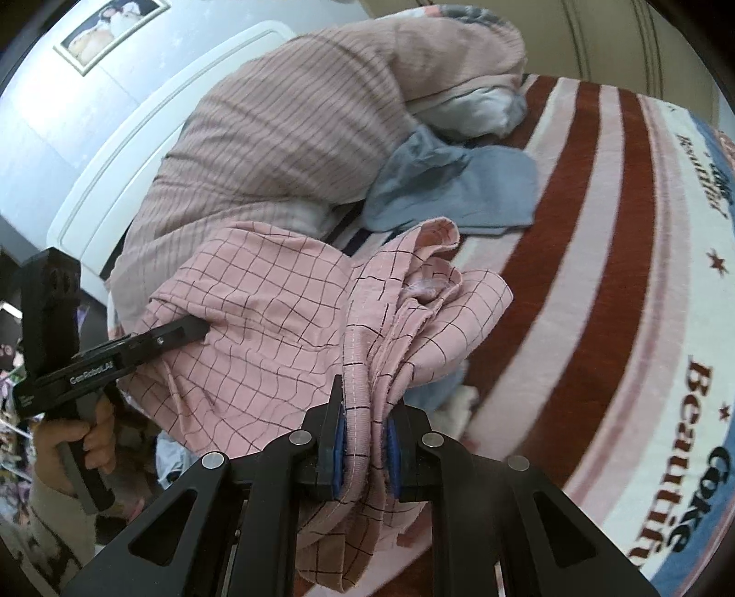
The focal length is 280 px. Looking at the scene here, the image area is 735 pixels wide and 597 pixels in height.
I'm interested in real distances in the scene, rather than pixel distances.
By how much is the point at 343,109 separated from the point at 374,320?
377 mm

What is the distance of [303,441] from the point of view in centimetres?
7.7

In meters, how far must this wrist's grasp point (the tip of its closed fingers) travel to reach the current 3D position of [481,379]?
0.218

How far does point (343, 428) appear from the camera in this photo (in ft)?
0.281

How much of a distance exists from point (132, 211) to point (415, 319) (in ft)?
3.946

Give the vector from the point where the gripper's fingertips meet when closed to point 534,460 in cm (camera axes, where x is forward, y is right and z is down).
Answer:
(9.1, 17.7, 11.5)

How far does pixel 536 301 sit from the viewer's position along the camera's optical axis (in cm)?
30.6

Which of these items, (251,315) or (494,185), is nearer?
(251,315)

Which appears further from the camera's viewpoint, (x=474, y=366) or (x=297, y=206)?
(x=297, y=206)

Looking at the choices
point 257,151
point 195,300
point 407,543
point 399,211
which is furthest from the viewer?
point 399,211

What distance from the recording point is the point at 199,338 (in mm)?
186

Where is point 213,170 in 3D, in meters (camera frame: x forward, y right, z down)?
(0.311, -0.201, -0.193)

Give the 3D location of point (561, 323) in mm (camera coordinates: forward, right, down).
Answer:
(276, 237, 13)

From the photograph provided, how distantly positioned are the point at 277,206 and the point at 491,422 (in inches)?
15.32

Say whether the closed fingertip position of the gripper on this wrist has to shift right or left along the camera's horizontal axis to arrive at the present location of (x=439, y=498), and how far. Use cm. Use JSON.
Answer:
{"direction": "right", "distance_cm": 1.8}

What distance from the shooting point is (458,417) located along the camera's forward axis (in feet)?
0.866

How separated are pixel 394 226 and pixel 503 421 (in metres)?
0.370

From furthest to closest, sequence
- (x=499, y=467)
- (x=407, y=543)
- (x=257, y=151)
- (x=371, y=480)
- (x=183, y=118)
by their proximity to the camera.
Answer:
(x=183, y=118) → (x=257, y=151) → (x=407, y=543) → (x=371, y=480) → (x=499, y=467)

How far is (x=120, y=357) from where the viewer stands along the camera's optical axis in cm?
14.2

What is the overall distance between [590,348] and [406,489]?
30.7 centimetres

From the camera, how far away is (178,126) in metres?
0.779

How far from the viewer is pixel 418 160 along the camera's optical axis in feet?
1.319

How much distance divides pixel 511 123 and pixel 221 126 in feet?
1.777

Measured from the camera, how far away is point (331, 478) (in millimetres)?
66

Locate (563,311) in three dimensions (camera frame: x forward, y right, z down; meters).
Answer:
(0.280, 0.246, -0.002)

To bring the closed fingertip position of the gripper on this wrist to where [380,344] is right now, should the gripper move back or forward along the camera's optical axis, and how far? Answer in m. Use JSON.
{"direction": "back", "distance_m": 0.025}

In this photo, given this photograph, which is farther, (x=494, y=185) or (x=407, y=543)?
(x=494, y=185)
